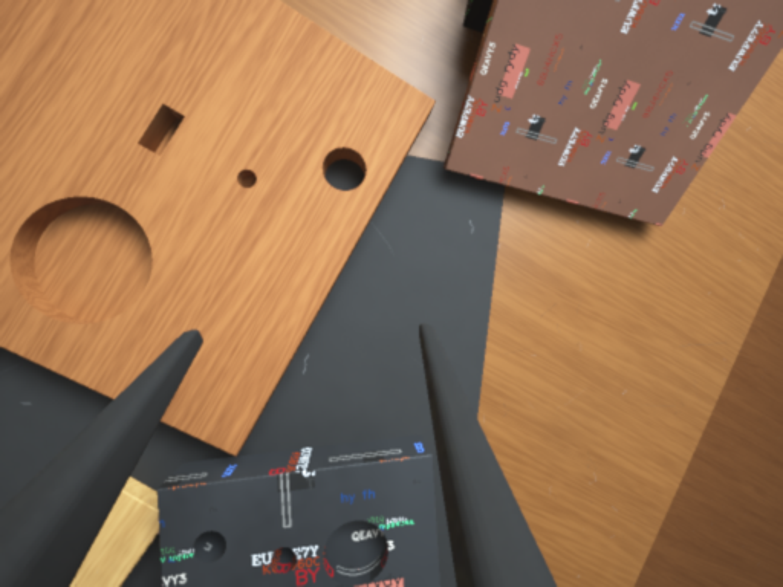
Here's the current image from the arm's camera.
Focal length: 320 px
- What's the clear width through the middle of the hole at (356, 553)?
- 1.1 in
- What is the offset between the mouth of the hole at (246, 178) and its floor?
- 0.3 in
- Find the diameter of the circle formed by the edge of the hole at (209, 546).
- 0.5 in
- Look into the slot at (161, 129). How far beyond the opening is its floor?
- 0.5 in
